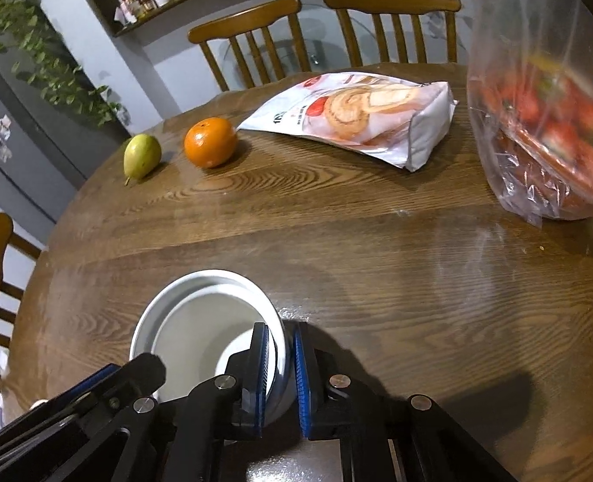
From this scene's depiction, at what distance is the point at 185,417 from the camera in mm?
56

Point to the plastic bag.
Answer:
(553, 109)

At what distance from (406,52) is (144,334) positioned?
988 mm

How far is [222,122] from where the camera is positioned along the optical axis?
0.855ft

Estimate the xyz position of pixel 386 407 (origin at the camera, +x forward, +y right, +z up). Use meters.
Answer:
(0.068, 0.029, -0.051)

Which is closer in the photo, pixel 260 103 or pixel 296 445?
pixel 296 445

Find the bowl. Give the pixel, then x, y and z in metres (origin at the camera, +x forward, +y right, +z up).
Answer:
[203, 317], at (0.138, -0.052, -0.042)

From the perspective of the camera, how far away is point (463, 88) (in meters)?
0.28

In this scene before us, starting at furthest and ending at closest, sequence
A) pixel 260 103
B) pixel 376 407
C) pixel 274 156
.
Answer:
pixel 260 103 > pixel 274 156 > pixel 376 407

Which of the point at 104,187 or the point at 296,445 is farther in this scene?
the point at 104,187

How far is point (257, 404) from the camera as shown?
0.222 ft

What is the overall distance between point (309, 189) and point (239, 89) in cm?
114.3

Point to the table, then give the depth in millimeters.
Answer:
(367,243), 187 millimeters

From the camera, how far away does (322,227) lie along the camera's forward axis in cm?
20.4

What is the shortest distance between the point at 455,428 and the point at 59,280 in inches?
17.86

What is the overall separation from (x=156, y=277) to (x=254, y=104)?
29.1 centimetres

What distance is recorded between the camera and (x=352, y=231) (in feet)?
0.64

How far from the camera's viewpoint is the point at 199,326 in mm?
138

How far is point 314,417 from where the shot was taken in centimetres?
6.4

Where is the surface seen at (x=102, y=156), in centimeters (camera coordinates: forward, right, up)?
(100.2, -93.1, 43.8)
